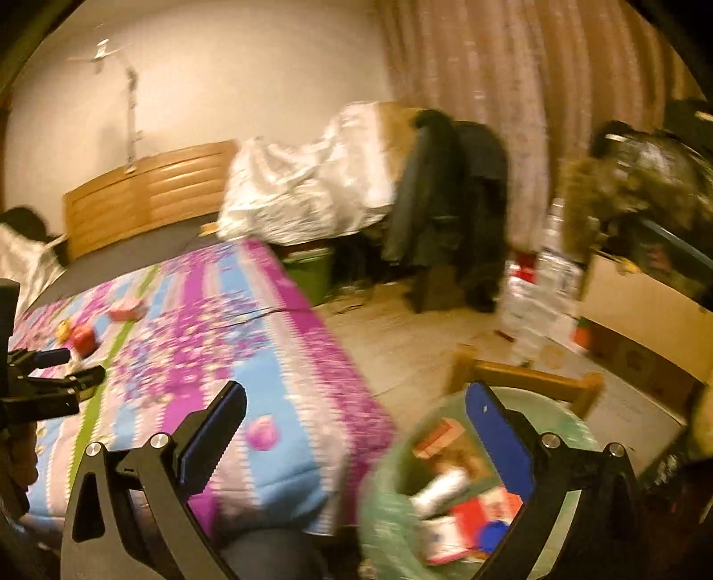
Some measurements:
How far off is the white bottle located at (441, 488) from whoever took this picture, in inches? The camera is separated from the white bottle located at (441, 488) by 9.3 inches.
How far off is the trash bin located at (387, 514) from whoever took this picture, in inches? The camera is separated from the trash bin located at (387, 514) by 6.8 inches.
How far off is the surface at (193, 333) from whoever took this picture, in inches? The camera is separated from the surface at (193, 333) by 17.6 inches.
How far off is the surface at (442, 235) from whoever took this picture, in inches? The camera is separated from the surface at (442, 235) by 44.9 inches.
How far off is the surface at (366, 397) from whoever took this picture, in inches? The camera is separated from the surface at (366, 397) by 13.5 inches.
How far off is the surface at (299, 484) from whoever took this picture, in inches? The camera is separated from the surface at (299, 484) by 9.5 inches.
